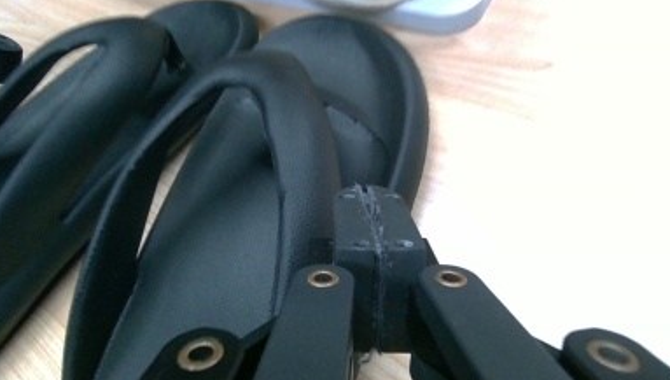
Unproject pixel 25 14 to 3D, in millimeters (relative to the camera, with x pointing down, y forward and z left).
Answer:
(-159, 345, 281)

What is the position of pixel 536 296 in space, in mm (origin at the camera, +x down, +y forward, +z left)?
(40, 142, -76)

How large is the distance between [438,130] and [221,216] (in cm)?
11.3

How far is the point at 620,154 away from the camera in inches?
6.29

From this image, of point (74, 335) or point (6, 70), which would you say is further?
point (6, 70)

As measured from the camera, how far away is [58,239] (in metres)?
0.182

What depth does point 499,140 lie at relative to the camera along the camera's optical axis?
17.6cm

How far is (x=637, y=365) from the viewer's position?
0.174 feet

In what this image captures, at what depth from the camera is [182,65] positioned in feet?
0.733

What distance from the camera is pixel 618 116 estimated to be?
0.551 feet

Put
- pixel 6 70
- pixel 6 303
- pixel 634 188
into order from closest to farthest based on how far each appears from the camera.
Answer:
pixel 634 188, pixel 6 303, pixel 6 70

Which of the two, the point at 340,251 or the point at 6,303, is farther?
the point at 6,303

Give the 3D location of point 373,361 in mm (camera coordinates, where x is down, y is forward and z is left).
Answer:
(66, 144, -15)

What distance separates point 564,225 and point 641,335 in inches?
1.75

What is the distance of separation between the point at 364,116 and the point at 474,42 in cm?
7.6

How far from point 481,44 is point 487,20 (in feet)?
0.061

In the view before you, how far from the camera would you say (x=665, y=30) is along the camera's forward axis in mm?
182

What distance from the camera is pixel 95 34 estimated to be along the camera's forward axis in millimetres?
188

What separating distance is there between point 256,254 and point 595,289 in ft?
0.441

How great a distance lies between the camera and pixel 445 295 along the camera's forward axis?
0.067m

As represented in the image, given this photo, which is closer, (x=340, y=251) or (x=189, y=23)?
(x=340, y=251)

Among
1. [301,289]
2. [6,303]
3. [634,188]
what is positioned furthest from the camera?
[6,303]

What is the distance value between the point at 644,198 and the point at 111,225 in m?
0.224
